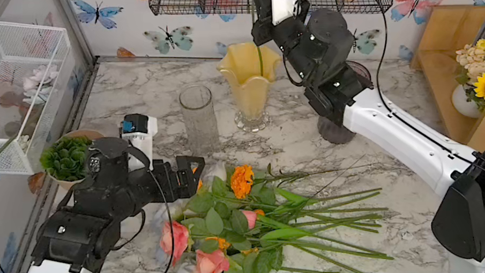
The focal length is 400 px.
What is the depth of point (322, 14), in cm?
58.7
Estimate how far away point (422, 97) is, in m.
1.146
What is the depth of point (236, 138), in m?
1.059
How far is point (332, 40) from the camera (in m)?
0.569
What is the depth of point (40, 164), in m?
0.854
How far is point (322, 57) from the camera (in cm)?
59.8
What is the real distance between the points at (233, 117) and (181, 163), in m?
0.449
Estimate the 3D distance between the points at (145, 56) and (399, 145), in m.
0.922
